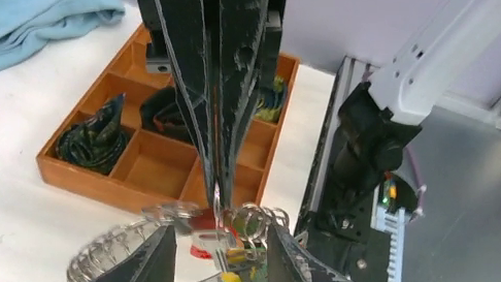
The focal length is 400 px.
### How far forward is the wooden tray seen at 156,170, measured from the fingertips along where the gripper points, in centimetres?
26.4 centimetres along the approach axis.

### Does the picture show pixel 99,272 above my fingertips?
No.

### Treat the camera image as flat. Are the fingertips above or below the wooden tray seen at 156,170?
In the camera image, the fingertips are below the wooden tray seen at 156,170.

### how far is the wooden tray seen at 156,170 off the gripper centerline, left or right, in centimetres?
That's 8.6 centimetres left.

